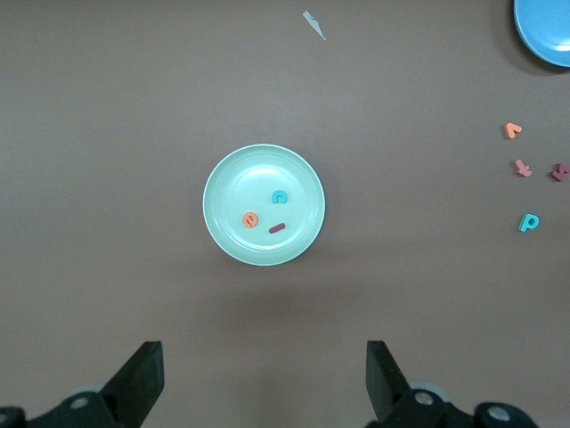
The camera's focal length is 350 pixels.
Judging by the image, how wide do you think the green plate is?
0.195 m
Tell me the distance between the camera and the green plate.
0.569 m
